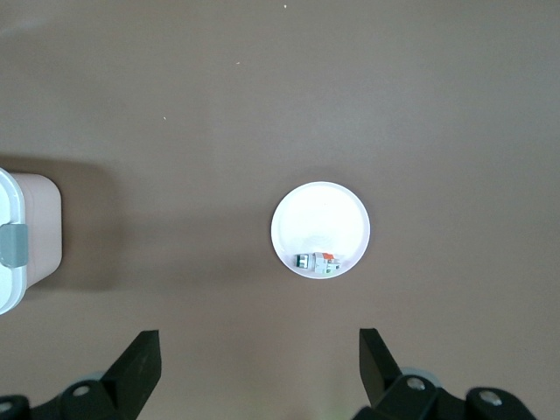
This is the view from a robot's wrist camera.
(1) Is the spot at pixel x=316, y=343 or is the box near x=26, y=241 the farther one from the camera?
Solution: spot at pixel x=316, y=343
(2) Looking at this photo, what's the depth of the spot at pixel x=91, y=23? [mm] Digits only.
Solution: 601
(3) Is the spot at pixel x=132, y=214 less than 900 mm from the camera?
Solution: yes
